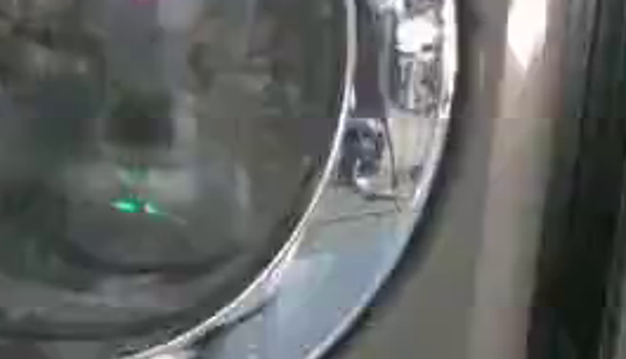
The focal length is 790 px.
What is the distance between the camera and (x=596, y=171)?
20.83 inches

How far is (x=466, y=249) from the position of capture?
548mm

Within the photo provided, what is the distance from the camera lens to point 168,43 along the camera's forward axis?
22.85 inches

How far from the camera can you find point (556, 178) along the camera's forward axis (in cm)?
54.1

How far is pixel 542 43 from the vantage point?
52.7cm

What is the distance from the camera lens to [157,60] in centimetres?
58.4

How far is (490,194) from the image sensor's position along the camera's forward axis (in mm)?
544
